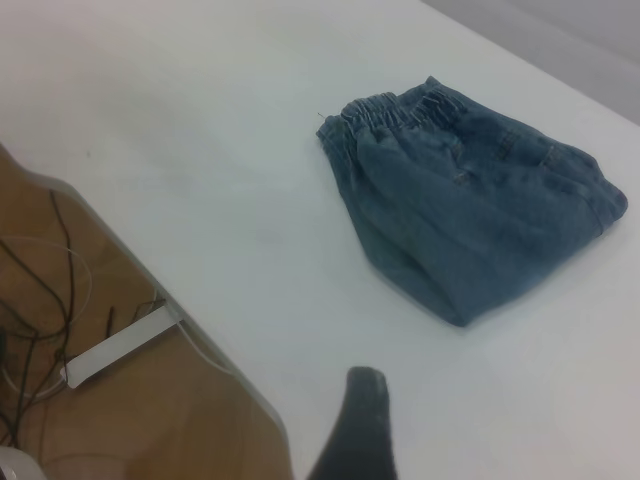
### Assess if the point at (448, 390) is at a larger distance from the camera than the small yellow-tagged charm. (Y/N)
The camera can't see the small yellow-tagged charm from here.

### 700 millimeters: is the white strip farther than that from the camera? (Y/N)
Y

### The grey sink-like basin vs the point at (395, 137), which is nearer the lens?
There isn't a grey sink-like basin in this view.

